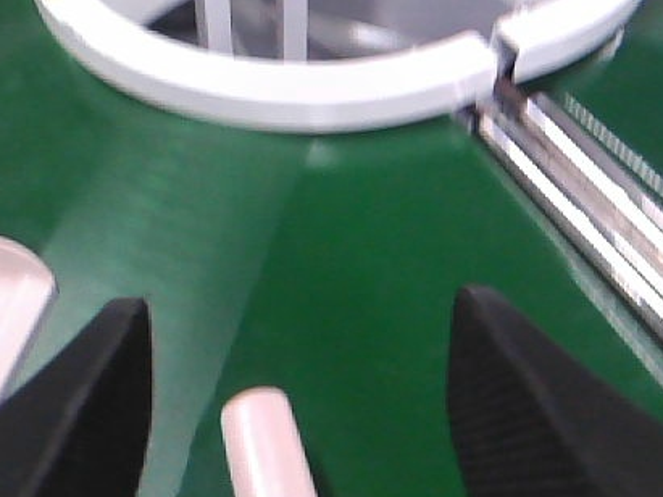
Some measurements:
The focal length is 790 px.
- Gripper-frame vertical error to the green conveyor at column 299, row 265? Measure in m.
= 0.205 down
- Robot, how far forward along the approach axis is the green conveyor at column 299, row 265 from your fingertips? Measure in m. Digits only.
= 0.389
